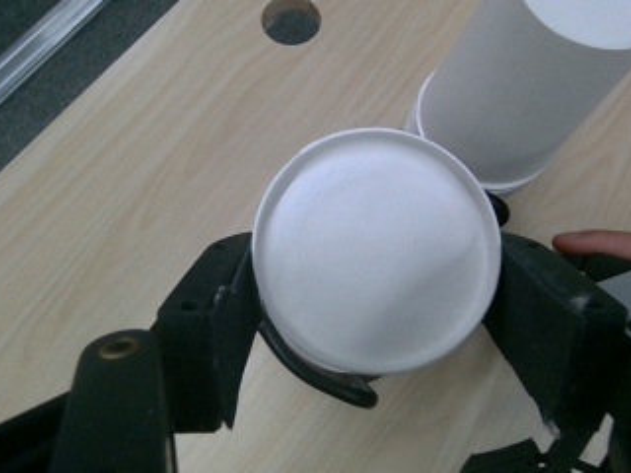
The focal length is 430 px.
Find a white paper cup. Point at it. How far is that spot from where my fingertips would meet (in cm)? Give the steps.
Where the fingertips would meet: pixel (368, 265), depth ~ 11.4 cm
White paper cup: pixel (375, 231), depth ~ 9.1 cm
Forward = object depth - fingertip depth = 9.1 - 11.4 = -2.3 cm
Right of the fingertips ~ 0.0 cm
Down from the fingertips ~ -0.9 cm
Straight-line distance = sqrt(forward**2 + right**2 + down**2) = sqrt((-2.3)**2 + 0.0**2 + (-0.9)**2) = 2.5 cm
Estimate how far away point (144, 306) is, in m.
0.30
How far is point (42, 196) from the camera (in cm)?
31.1
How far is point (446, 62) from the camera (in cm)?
18.9
